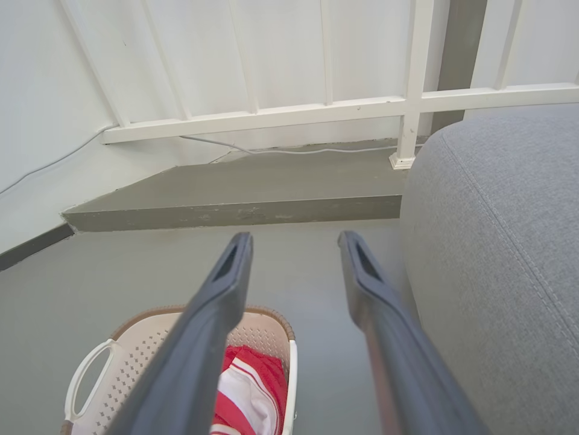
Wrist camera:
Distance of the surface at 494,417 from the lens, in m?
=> 0.226 meters
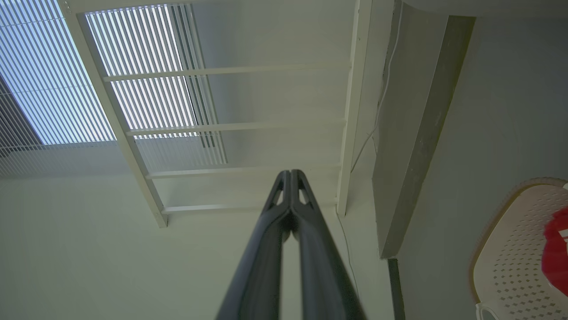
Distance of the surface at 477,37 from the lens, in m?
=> 0.496 meters
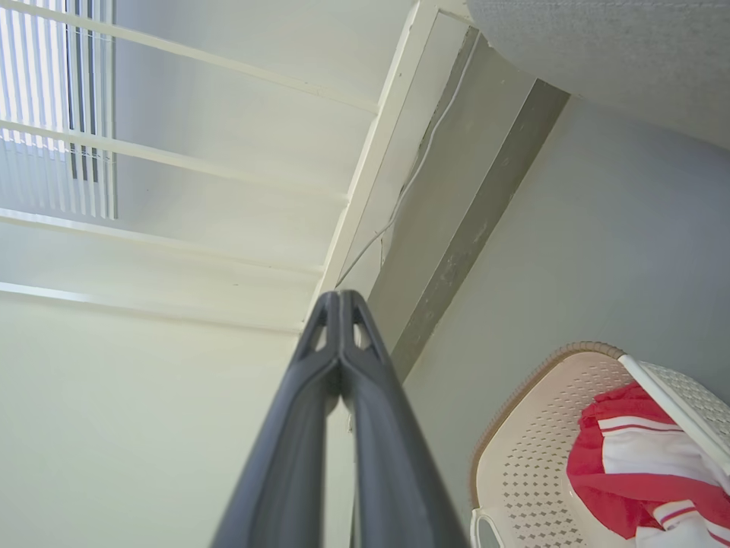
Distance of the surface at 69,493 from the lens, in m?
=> 0.754 meters
